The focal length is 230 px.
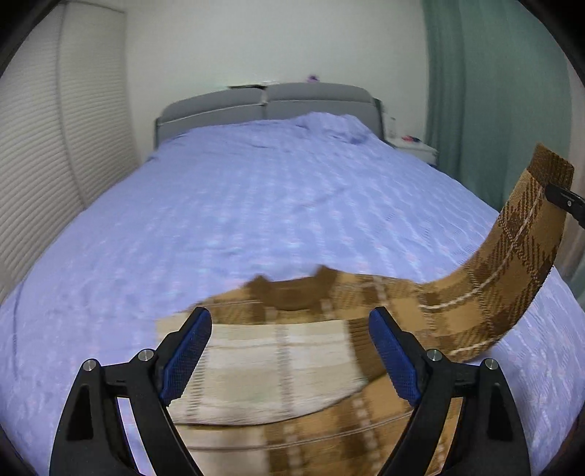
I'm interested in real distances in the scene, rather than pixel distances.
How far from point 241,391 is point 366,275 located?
0.777ft

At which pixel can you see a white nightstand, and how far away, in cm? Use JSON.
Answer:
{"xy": [413, 144], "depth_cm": 169.7}

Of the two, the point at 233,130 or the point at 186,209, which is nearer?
the point at 186,209

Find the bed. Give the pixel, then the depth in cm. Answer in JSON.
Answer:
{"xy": [237, 205], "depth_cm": 52.6}

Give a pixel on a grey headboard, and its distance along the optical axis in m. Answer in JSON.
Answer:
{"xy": [267, 100], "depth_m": 1.421}

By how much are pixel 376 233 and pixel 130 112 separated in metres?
2.32

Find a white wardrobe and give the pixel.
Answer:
(55, 146)

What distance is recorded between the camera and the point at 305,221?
1.501 ft

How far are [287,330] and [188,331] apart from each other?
194 mm

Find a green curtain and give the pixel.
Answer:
[486, 91]

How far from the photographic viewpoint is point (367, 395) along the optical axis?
0.641ft

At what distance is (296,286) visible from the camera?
0.32 m

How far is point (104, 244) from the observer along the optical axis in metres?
0.43

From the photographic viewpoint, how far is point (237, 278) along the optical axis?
338 millimetres

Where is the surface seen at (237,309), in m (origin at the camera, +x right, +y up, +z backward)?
(-0.072, -0.082, -0.285)

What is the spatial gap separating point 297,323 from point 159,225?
0.42 meters

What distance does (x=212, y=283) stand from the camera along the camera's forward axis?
12.97 inches

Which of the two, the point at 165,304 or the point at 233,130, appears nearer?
the point at 165,304

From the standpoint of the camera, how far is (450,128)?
126.9cm

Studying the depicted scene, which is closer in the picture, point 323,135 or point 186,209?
point 186,209

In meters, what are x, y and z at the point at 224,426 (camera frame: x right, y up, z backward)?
(-0.069, -0.184, -0.169)

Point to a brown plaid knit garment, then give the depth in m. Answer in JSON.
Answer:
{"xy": [292, 369], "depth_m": 0.224}

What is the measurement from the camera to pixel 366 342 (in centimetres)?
24.6
